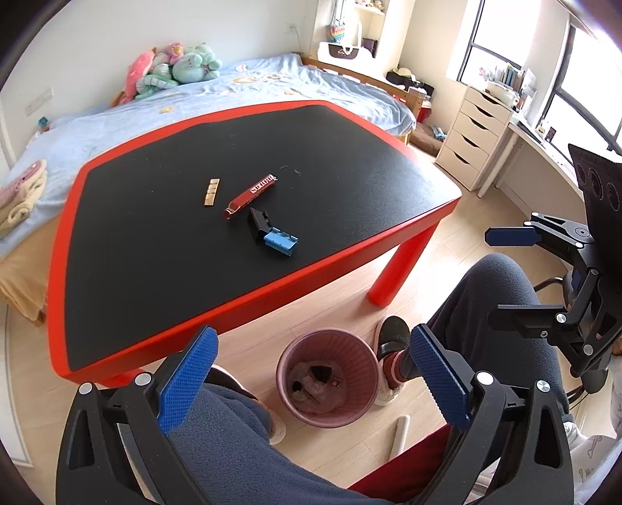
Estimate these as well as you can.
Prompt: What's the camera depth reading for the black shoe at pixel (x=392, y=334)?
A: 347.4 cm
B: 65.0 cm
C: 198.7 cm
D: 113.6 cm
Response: B

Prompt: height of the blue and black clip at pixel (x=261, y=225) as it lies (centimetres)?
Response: 1.7 cm

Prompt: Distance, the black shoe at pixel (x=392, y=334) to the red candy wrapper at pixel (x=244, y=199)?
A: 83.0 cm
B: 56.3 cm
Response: B

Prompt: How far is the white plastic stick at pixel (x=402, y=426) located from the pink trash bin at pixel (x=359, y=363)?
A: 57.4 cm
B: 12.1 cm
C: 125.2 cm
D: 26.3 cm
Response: D

